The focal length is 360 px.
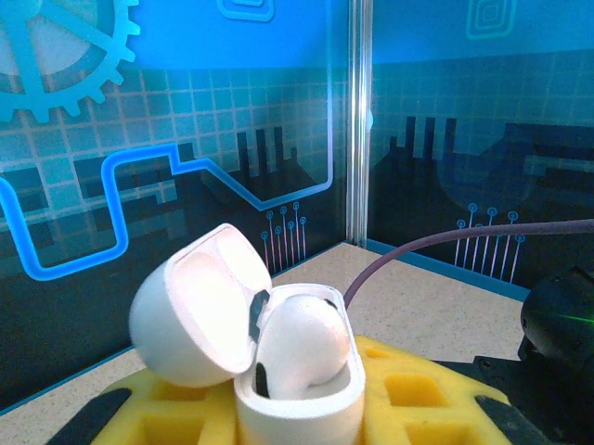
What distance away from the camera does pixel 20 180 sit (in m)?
0.435

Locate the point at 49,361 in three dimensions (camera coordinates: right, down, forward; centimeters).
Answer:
(-34.8, 19.6, 50.3)

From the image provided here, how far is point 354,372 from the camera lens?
5.6cm

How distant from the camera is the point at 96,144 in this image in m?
0.485

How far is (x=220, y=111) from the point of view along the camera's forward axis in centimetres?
60.4

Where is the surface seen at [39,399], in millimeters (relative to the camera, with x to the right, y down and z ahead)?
(-339, 234, 471)

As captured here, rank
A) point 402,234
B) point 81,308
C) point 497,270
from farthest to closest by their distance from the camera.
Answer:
point 402,234 > point 497,270 > point 81,308

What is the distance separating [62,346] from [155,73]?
0.413 m

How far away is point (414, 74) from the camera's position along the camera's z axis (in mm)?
717

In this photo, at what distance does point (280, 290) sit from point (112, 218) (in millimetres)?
504

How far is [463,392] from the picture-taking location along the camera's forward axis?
5.9cm

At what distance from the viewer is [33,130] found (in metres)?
0.433

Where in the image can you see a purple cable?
[446, 236]

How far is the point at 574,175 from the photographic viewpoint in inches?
22.69

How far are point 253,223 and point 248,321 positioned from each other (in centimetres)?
64.8

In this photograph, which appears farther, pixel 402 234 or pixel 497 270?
pixel 402 234

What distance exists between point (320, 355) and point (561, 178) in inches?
27.28

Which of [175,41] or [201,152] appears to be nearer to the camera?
[175,41]
